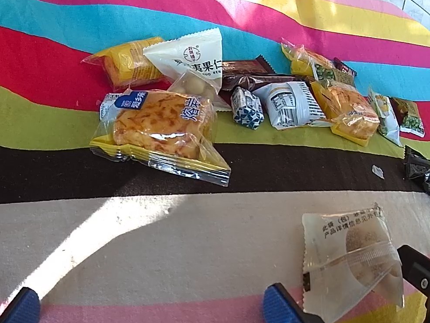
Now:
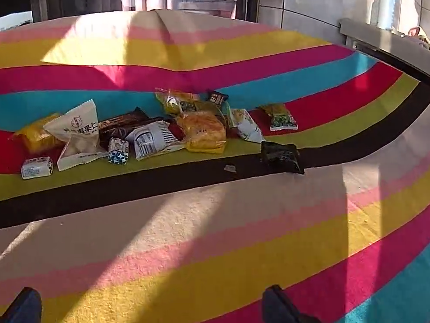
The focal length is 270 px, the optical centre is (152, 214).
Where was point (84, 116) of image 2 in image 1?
[203, 49]
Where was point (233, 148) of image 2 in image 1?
[374, 143]
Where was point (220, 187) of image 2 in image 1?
[375, 197]
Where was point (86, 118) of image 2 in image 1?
[206, 52]
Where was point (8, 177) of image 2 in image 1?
[77, 114]
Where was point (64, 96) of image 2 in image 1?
[169, 19]
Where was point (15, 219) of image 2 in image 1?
[83, 187]
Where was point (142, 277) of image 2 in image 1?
out of view
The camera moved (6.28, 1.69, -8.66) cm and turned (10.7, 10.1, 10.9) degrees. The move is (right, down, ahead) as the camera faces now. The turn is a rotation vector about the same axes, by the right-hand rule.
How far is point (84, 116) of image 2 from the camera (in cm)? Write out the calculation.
Match in image 1: (203, 49)
Lens distortion: too large to triangulate
Depth: about 28.9 cm
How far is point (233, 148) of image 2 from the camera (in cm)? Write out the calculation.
Match in image 1: (374, 143)
Lens distortion: too large to triangulate
Depth: about 31.9 cm
